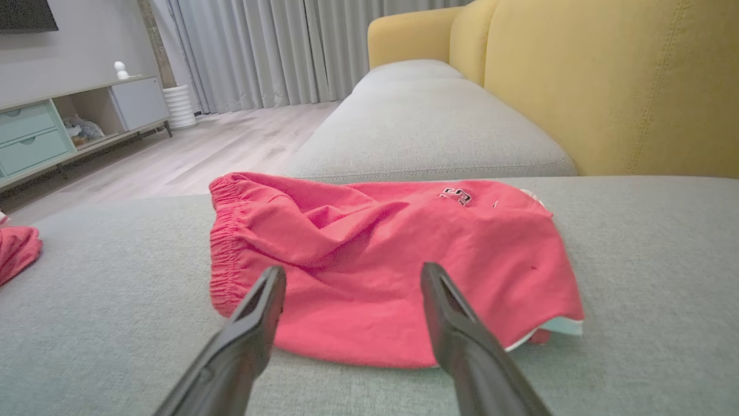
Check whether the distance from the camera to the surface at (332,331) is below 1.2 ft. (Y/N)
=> Y
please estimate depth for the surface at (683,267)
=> 0.8 ft
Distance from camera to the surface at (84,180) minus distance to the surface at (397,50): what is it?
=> -2.3 ft
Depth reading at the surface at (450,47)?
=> 8.5 ft
